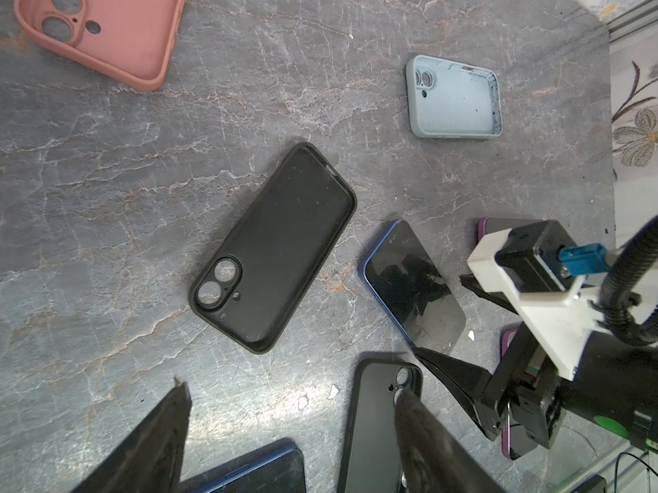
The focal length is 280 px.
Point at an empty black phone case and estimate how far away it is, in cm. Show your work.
Location: (273, 247)
Edges: (221, 331), (334, 170)
Apparent size = √((334 - 221)² + (331 - 170)²) = 197 px
True size ≈ 15.5 cm
Distance = focal length × true size / apparent size = 280 × 15.5 / 197 = 22.0 cm
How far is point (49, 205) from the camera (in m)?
0.160
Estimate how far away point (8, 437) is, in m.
0.150
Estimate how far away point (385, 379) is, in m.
0.258
